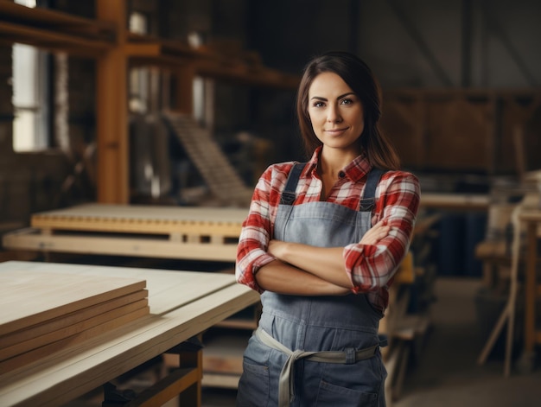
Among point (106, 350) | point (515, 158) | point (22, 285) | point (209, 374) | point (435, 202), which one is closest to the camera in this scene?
point (106, 350)

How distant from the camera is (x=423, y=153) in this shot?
1623 centimetres

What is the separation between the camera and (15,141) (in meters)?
9.73

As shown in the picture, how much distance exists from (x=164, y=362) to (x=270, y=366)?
2.72m

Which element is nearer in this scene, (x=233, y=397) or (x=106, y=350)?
(x=106, y=350)

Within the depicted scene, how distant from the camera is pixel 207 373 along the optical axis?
17.1 ft

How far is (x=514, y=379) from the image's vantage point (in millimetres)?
6527

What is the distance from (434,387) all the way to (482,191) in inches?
308

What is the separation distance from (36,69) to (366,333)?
28.2 feet

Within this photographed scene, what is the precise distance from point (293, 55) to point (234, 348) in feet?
43.7

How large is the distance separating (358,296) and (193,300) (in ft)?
2.97

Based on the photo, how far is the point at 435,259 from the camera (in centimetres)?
1184

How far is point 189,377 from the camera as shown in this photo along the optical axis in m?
3.09

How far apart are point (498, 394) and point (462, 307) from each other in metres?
3.46

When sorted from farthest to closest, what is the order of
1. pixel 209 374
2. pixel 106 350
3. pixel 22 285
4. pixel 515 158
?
pixel 515 158 > pixel 209 374 > pixel 22 285 > pixel 106 350

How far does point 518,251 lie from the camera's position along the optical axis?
6.54 m

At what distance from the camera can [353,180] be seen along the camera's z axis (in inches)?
104

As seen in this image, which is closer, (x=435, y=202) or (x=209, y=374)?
(x=209, y=374)

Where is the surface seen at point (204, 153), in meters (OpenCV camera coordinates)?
(-0.82, -0.62, 9.33)

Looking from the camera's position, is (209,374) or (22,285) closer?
(22,285)

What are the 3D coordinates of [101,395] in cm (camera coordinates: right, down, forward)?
(-123, 140, 545)

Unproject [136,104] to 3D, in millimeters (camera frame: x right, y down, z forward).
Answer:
(-2232, -1661, 12508)

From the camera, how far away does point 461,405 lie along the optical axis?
5.88 metres
